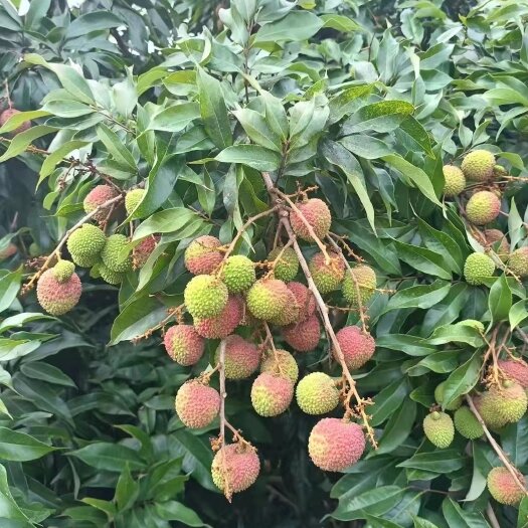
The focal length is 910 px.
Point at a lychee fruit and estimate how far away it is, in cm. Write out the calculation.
Position in the image: (336, 444)
Edges: (308, 451), (364, 436)
Apparent size = √((364 - 308)² + (451 - 436)²) = 58 px
Real size ≈ 3.6 cm
Distance from the camera = focal length × real size / apparent size = 910 × 3.6 / 58 = 56.5 cm
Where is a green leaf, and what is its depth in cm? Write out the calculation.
Position in the image: (213, 110)
Edges: (201, 68), (224, 148)
Apparent size = √((224 - 201)² + (148 - 68)²) = 83 px
Real size ≈ 5.5 cm
Distance from the camera = focal length × real size / apparent size = 910 × 5.5 / 83 = 60.3 cm
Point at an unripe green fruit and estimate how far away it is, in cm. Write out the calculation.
Position in the image: (317, 393)
Edges: (297, 387), (338, 399)
Apparent size = √((338 - 297)² + (399 - 387)²) = 43 px
Real size ≈ 2.7 cm
Distance from the camera = focal length × real size / apparent size = 910 × 2.7 / 43 = 57.1 cm
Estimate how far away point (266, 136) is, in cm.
59.4
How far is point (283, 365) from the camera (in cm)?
59.3
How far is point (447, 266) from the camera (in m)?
0.688
